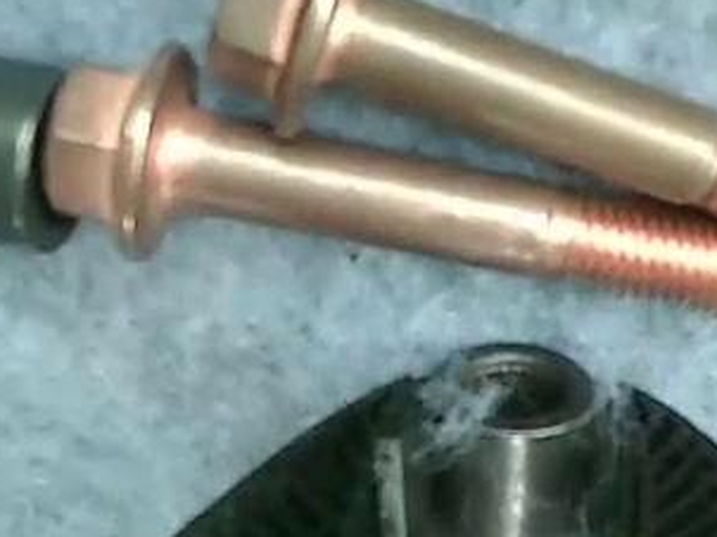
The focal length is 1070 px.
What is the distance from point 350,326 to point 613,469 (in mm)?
32

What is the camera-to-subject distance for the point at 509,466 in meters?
0.10

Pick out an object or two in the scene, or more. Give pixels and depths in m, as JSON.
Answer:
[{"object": "short sleeve", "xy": [499, 535], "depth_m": 0.108}, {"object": "bolt", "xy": [547, 110], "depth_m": 0.094}]

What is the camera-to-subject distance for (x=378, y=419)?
0.11 metres

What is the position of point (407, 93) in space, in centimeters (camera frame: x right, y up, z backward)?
(0.4, 1.6, -9.5)

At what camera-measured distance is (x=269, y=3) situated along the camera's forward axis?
8.8 cm

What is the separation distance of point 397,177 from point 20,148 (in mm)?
32

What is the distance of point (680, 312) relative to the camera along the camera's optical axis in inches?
4.39

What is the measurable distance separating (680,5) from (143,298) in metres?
0.06

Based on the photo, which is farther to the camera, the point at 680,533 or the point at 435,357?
the point at 435,357

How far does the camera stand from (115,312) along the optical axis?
0.12 m

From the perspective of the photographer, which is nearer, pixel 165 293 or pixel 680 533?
pixel 680 533

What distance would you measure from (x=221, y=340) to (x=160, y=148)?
0.099 ft

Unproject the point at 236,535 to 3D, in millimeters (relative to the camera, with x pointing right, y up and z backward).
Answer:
(-11, -24, -101)

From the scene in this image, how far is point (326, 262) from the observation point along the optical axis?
0.12 metres

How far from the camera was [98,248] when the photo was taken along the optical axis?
0.391ft

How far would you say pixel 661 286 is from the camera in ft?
0.34
